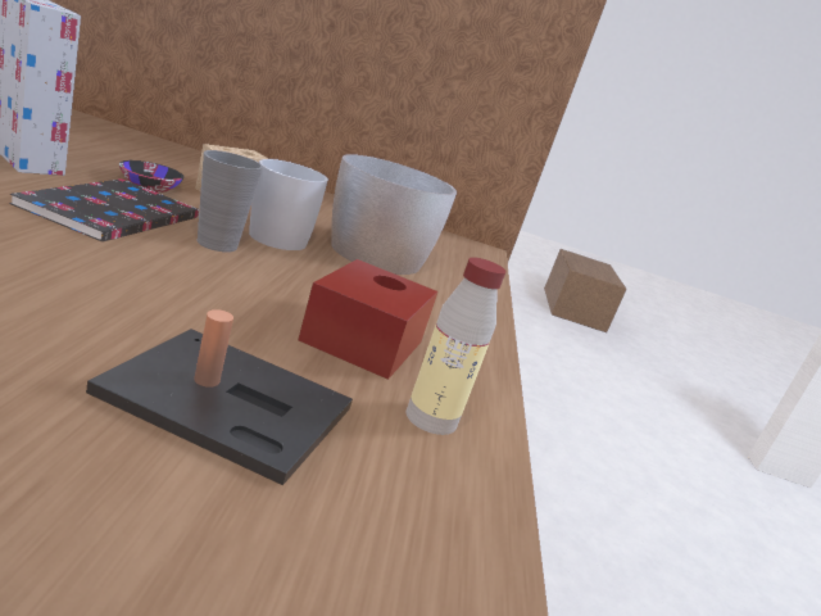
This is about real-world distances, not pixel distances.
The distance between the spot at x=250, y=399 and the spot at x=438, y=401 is 5.6 inches.
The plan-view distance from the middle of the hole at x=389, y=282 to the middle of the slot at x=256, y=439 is 9.5 inches.
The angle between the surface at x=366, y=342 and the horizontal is 90 deg.
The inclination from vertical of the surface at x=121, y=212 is 90 deg.
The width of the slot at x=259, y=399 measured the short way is 0.7 inches.
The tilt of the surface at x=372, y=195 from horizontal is 88 deg.
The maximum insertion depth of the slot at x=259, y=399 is 0.2 inches.
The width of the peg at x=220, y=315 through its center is 0.7 inches.
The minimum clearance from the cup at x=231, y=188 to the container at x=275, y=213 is 1.0 inches.
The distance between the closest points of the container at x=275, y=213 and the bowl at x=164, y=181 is 4.9 inches.
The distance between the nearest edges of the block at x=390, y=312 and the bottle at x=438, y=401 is 1.5 inches.
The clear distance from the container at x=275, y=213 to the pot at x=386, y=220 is 0.7 inches.
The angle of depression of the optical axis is 21 deg.
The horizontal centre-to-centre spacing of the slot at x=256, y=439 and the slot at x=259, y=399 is 1.9 inches.
